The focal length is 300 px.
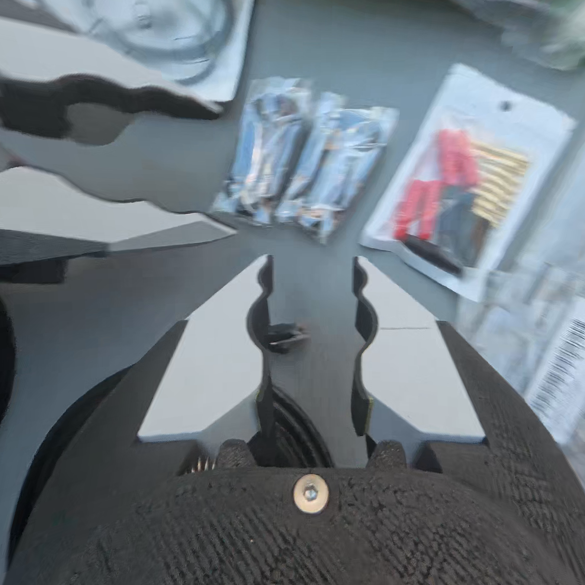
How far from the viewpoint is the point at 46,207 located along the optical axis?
4.72 inches

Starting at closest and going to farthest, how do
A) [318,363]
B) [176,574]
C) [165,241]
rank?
[176,574] → [165,241] → [318,363]

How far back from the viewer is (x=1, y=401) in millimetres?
210

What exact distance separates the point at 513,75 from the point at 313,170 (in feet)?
0.46

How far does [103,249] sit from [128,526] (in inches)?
4.29

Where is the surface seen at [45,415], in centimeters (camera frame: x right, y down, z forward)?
(-15.8, 8.0, 20.9)

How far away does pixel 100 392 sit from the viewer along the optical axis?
0.627 feet

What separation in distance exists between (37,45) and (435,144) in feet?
0.64

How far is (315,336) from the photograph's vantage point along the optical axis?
0.18 metres

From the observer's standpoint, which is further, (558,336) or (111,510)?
(558,336)

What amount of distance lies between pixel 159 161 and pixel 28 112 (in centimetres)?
8.0

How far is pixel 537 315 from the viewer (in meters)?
0.16

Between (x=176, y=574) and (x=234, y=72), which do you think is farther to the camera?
(x=234, y=72)

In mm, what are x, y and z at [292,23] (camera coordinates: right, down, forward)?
(1, -185, 202)

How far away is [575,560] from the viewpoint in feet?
0.14

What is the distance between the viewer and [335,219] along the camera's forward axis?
17.1 cm

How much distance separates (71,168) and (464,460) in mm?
278

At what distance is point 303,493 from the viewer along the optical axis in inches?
2.07

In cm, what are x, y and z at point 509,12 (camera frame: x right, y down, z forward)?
(12.8, -16.4, 16.2)

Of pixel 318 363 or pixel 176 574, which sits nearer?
pixel 176 574

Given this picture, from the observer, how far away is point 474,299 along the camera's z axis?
6.55 inches

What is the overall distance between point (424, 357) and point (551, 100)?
205 millimetres

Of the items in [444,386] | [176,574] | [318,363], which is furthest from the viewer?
[318,363]
